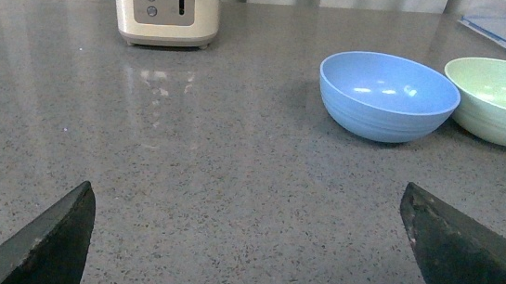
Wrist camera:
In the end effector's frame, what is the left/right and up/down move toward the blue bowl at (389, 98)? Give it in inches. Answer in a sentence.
It's 7.8 inches right and 4.8 inches down in the gripper's frame.
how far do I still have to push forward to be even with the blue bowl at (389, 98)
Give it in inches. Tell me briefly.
Close to 11.7 inches.
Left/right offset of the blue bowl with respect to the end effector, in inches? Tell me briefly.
7.8 inches right.
